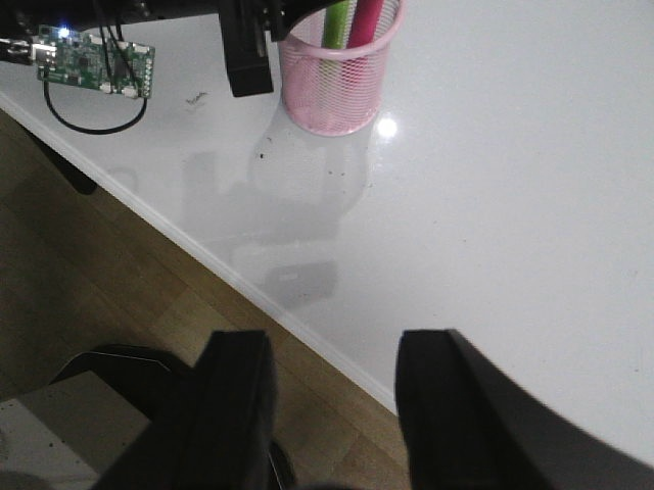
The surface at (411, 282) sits 361 mm from the camera.
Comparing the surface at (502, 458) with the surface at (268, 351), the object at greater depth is the surface at (268, 351).
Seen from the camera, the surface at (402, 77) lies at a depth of 421 mm.
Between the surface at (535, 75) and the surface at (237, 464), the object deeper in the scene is the surface at (535, 75).
